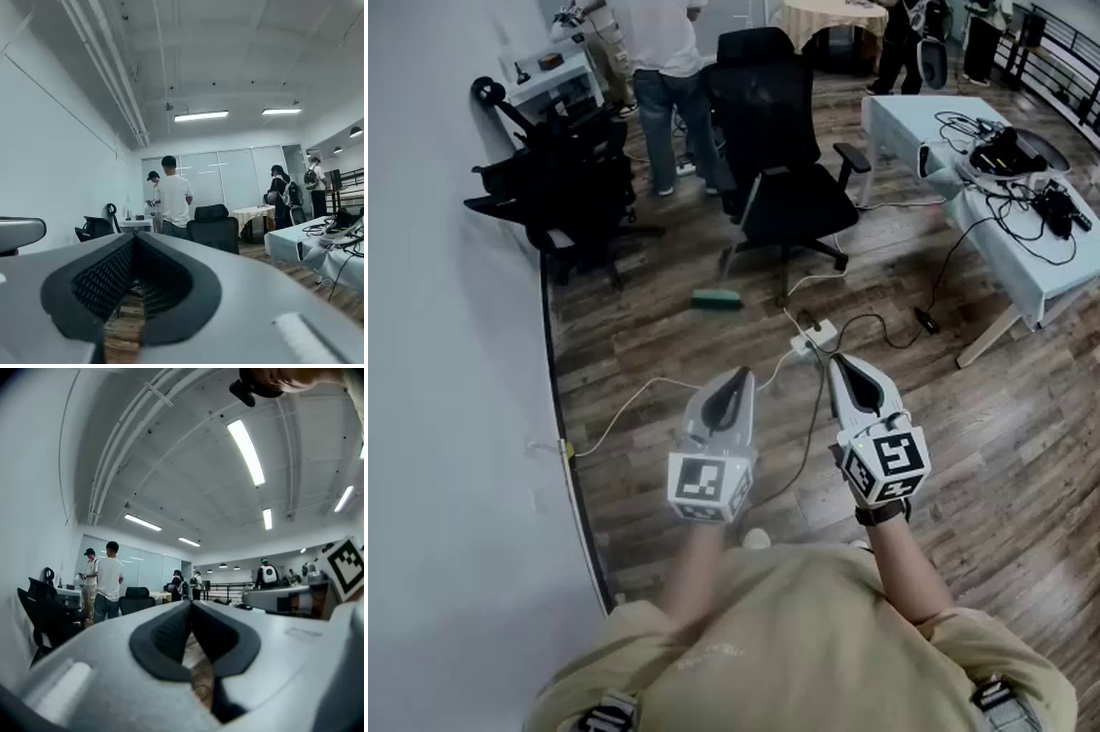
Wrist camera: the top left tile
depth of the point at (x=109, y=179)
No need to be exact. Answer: 2.3 metres
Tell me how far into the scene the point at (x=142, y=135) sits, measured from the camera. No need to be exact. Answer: 3.3 metres
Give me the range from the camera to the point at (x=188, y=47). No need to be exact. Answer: 2.2 metres
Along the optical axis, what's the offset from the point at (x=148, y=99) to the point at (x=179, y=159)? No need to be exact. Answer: 1.1 metres
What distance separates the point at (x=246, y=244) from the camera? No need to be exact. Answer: 3.5 metres
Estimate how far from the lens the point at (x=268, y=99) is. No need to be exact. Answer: 4.0 metres
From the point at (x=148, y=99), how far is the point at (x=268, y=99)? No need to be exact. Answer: 3.6 metres
